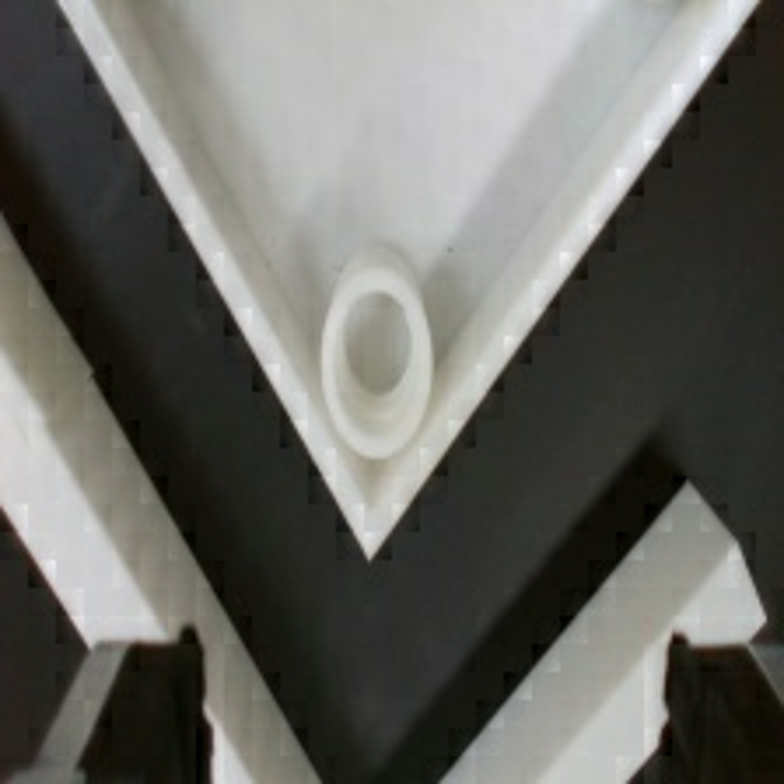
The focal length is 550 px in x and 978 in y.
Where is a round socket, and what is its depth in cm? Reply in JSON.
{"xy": [376, 351], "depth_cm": 18.6}
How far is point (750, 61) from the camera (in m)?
0.178
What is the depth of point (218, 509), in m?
0.193
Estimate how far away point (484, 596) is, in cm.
20.3
